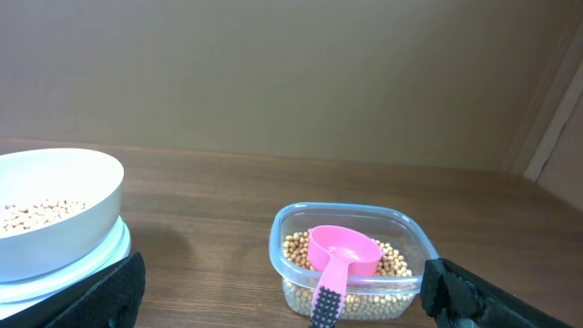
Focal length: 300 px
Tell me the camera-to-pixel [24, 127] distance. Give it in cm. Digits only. 60.7
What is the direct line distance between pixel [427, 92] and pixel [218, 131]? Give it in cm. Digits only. 43.3
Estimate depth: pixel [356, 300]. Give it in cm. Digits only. 26.1
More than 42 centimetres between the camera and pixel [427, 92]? yes
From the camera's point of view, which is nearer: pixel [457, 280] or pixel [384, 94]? pixel [457, 280]
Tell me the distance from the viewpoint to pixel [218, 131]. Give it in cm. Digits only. 61.8
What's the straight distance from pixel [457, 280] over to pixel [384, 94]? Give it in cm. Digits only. 55.6
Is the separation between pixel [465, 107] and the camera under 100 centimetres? yes
